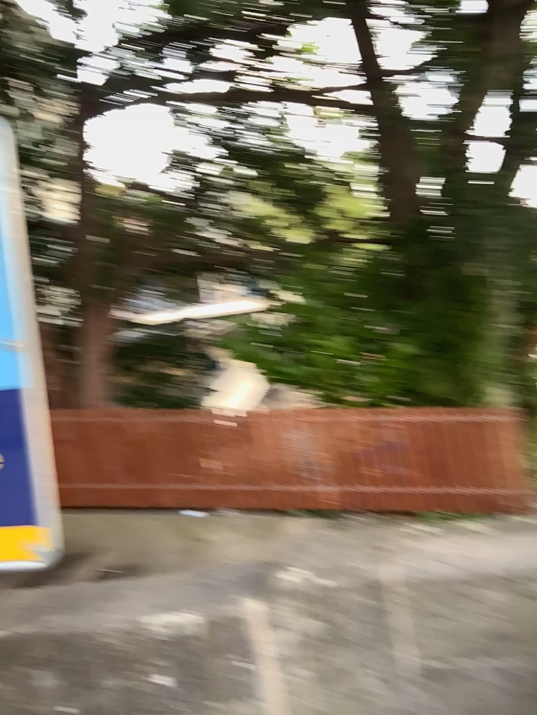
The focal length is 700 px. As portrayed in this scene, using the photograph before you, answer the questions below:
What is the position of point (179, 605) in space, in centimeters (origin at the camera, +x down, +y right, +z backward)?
(85, -30, -235)

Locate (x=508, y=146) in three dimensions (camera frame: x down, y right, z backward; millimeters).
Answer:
(-1328, 1512, -4443)

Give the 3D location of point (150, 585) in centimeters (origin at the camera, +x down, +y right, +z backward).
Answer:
(85, -44, -257)

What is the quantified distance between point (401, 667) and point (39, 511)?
119cm

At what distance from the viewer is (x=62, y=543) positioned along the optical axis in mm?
1975

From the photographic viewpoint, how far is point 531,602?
2.01 meters

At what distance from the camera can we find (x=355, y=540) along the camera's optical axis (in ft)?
7.74

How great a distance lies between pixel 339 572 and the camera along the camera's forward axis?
87.0 inches

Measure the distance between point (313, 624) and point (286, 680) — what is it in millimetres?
216

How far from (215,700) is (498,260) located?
95.3 inches

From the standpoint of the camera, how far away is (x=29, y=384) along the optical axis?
1.89m

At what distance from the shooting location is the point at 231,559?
2577 mm

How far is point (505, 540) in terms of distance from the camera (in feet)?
7.14

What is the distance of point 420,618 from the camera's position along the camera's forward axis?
2.10 meters

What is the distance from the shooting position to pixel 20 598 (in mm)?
2670
